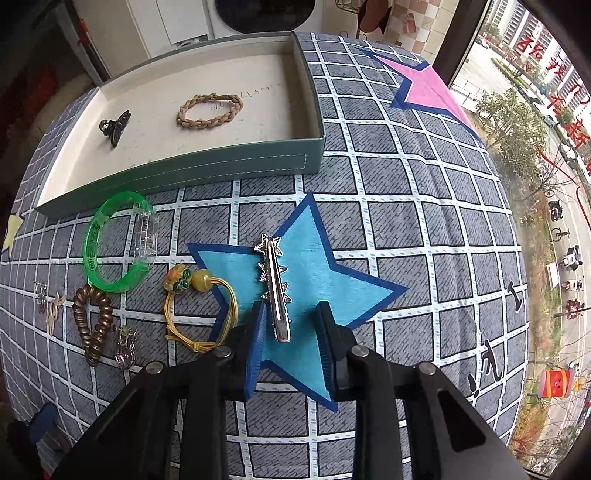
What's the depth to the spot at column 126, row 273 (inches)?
4.8 in
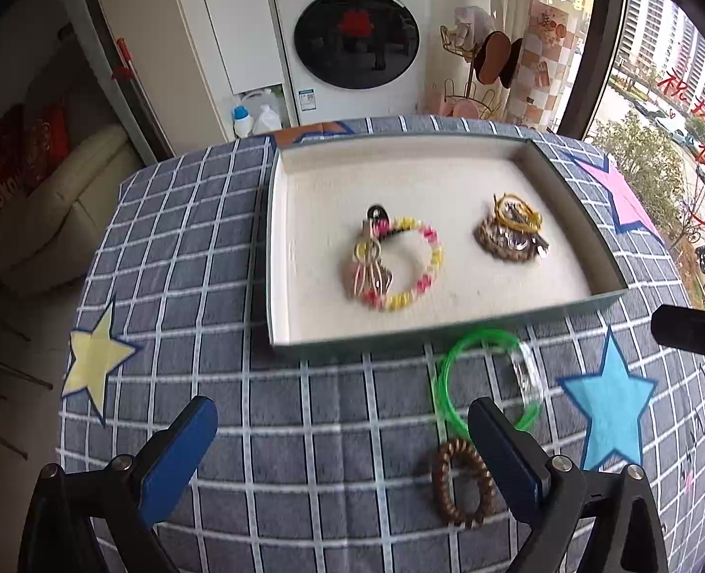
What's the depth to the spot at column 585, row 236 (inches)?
9.0 in
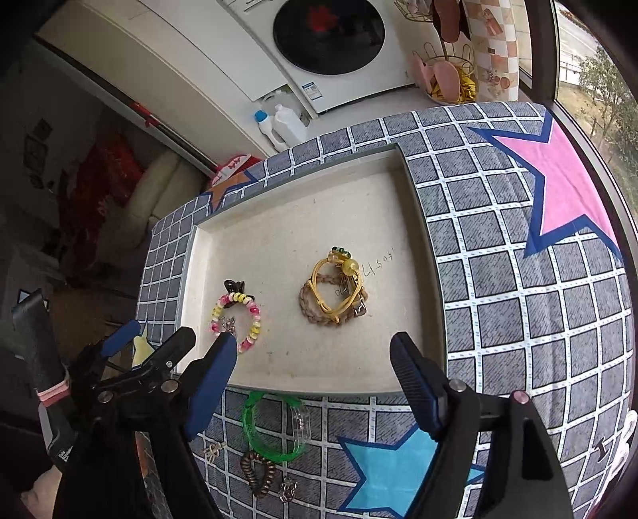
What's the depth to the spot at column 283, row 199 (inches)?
11.1 in
